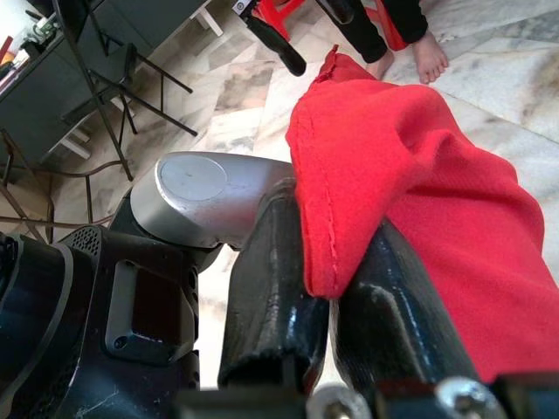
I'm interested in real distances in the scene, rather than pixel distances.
Checking: how far is the spot at pixel (x=214, y=202) from the spot at pixel (x=346, y=360)? Round it.
around 22 cm

When you look at this photo, can you tell me which of the two, the spot at pixel (x=189, y=236) or the spot at pixel (x=346, y=187), is positioned farther away from the camera that took it?
the spot at pixel (x=189, y=236)

The spot at pixel (x=214, y=202) is it farther from camera than the spot at pixel (x=93, y=256)? Reply YES or NO.
YES

How much distance separates the camera from the spot at pixel (x=230, y=223)? Round it.
around 28 cm

I want to know how far the spot at pixel (x=346, y=360) is from the camera. Round it.
around 6 cm

Please give distance of the spot at pixel (x=54, y=333) from the spot at pixel (x=189, y=236). Round it.
around 13 cm

Distance from the spot at pixel (x=93, y=256) to the spot at pixel (x=346, y=187)? Round it.
around 17 cm

Camera distance of the spot at pixel (x=54, y=333)? Round it.
around 15 cm

